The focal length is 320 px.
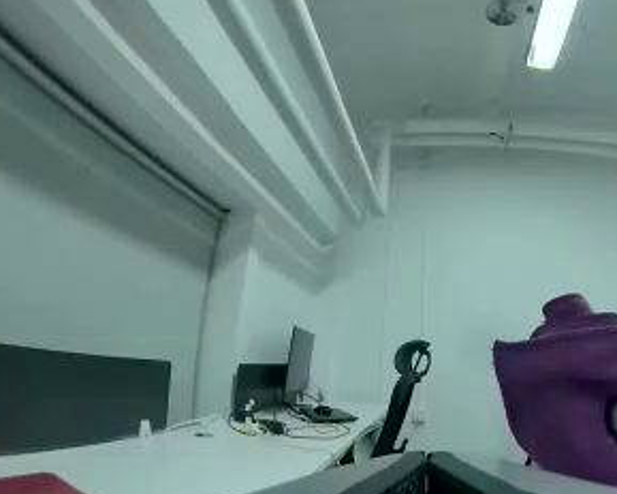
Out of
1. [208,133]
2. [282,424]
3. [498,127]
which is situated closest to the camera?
[282,424]

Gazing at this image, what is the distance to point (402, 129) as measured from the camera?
2.46 metres

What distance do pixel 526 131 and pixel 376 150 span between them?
1212 millimetres

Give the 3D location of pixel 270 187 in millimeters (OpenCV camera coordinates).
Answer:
(-223, -340, 1931)

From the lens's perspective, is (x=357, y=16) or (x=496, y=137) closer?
(x=357, y=16)

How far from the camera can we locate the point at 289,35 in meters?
1.01

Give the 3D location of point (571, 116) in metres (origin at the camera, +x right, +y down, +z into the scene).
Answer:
(2.119, -1.236, 2.103)

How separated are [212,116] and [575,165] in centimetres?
286.2

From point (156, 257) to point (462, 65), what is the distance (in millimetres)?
2286

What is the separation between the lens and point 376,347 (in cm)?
234.6

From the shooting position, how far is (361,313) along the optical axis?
8.138 feet

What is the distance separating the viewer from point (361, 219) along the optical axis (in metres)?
2.32

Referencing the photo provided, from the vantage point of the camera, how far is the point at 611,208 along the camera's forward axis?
6.513 ft

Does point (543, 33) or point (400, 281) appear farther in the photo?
point (400, 281)

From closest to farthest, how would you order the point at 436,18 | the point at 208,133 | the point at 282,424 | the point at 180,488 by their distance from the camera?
the point at 180,488 → the point at 282,424 → the point at 208,133 → the point at 436,18

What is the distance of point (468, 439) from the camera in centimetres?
185.4

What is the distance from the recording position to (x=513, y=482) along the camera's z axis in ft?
0.20

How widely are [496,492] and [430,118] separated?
2763mm

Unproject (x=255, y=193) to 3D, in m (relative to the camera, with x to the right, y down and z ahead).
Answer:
(-0.282, -0.278, 1.774)

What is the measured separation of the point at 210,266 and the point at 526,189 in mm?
2470

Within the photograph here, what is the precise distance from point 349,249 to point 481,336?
4.240ft

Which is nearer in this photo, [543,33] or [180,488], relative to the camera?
[180,488]

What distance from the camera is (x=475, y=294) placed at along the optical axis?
2.20 metres
